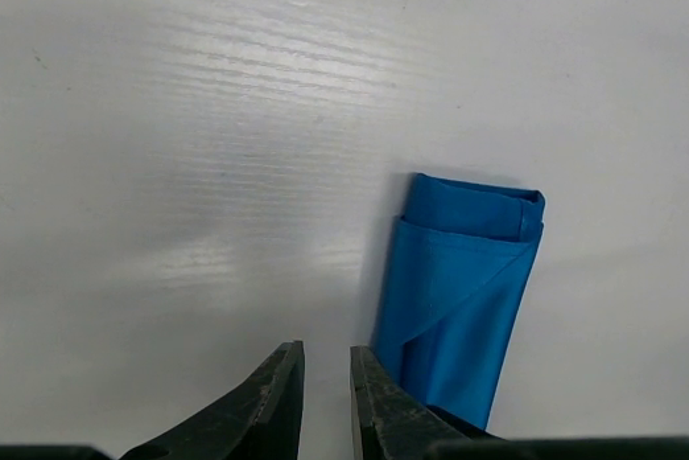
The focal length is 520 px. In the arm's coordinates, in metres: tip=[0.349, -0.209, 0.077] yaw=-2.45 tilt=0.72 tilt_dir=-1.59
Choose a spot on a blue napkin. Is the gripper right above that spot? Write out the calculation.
Blue napkin: pixel (466, 237)
Where the gripper would land: (245, 285)
Offset right in the picture ~ 0.093 m
Offset up in the picture ~ 0.011 m
Picture right, in the arm's axes = (cos(yaw), sin(yaw)) = (cos(-2.45), sin(-2.45)) = (-0.770, -0.638)
Picture up, in the arm's axes = (-sin(yaw), cos(yaw)) = (0.638, -0.770)
Move = offset right * picture right + offset up * picture up = 0.093 * (-0.770, -0.638) + 0.011 * (0.638, -0.770) = (-0.065, -0.068) m
Target = tip + move = (0.349, -0.209) + (-0.065, -0.068) = (0.284, -0.277) m
Distance to move = sqrt((-0.065)**2 + (-0.068)**2) = 0.094 m
Lined up (within 0.02 m)? 0.094 >= 0.02, so no
